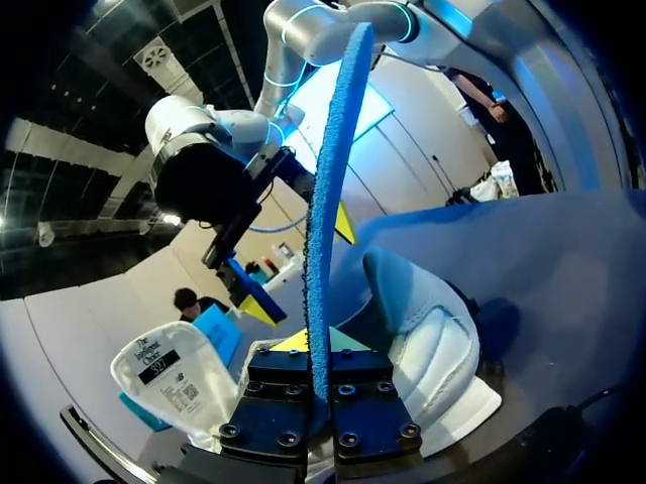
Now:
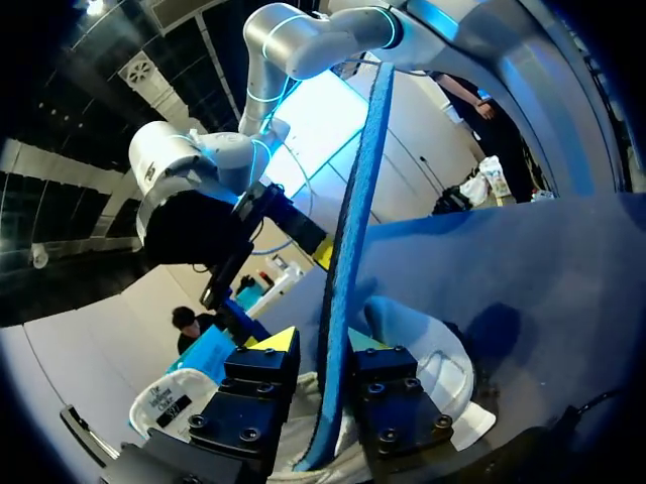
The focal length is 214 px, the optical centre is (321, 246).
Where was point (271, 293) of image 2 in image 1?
[274, 281]
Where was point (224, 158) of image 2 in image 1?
[239, 133]
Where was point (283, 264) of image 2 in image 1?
[289, 253]
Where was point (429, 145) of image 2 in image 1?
[442, 145]
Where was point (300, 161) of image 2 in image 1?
[313, 149]
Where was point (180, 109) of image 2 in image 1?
[195, 95]
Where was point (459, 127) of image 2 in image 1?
[474, 129]
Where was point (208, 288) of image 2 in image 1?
[212, 247]
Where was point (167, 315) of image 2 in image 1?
[169, 295]
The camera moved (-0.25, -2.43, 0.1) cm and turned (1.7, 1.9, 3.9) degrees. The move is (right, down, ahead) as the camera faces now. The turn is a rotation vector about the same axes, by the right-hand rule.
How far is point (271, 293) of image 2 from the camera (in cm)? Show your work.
Same point in image 1: (274, 281)
Lens distortion: small
With the camera's turn undone = (274, 281) rotated by (-1.7, -1.9, -3.9) degrees = (269, 291)
Shift in x = 269 - 271 = -2 px, too small to triangulate
Depth by eye ≈ 172.7 cm
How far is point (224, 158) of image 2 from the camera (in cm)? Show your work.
Same point in image 1: (239, 133)
Lens distortion: too large to triangulate
Depth by eye ≈ 28.3 cm
